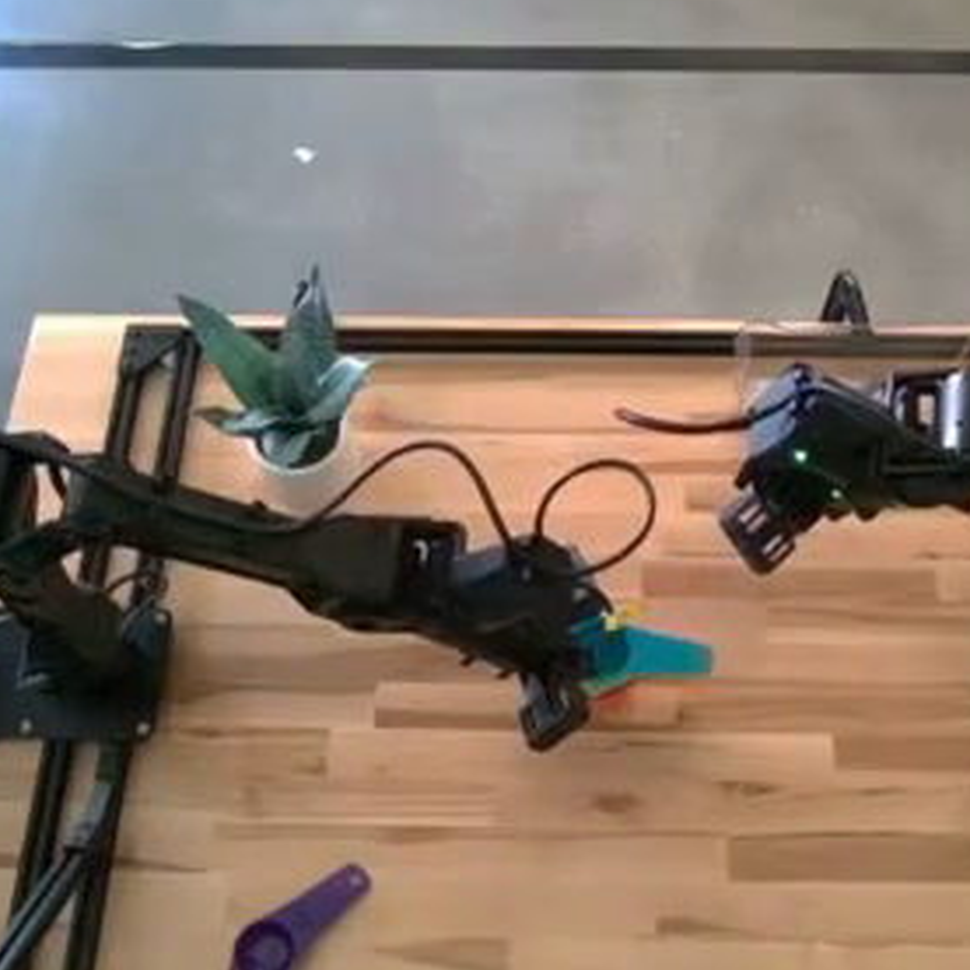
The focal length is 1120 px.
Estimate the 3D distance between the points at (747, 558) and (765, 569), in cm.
1.5
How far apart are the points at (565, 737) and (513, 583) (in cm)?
15.6
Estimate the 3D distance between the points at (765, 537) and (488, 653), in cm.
22.6
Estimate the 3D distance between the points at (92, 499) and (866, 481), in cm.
49.4
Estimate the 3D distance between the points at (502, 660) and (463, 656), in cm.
3.0
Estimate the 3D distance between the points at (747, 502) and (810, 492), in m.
0.049
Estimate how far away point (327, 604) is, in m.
0.756
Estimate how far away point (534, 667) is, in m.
0.879
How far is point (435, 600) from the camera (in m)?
0.772
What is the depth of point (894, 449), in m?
0.698
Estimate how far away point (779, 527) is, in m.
0.818
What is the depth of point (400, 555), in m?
0.775
